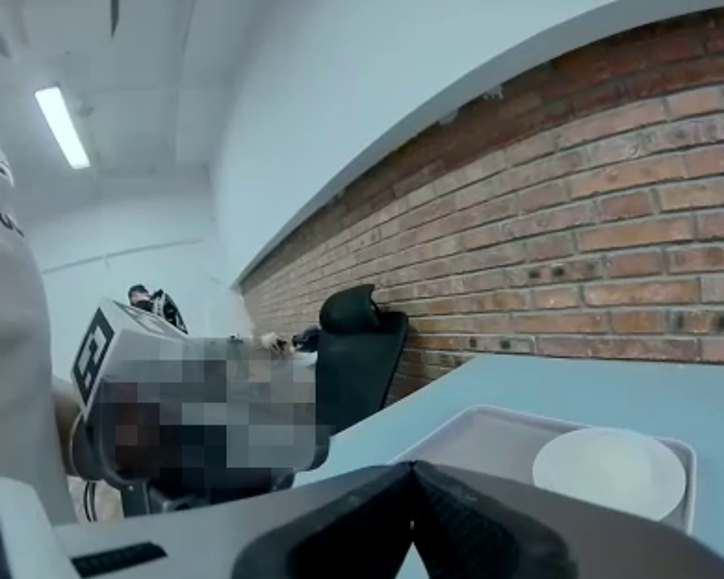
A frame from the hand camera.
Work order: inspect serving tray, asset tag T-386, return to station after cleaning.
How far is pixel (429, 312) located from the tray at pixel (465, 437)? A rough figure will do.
roughly 59cm

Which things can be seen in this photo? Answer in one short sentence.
There is a white round dish on a tray, a pale blue tabletop, a black chair, a brick wall and a ceiling light.

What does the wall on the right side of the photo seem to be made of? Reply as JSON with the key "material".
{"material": "brick"}

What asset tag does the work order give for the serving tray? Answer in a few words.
T-386

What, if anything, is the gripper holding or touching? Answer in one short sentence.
The gripper does not appear to be holding anything.

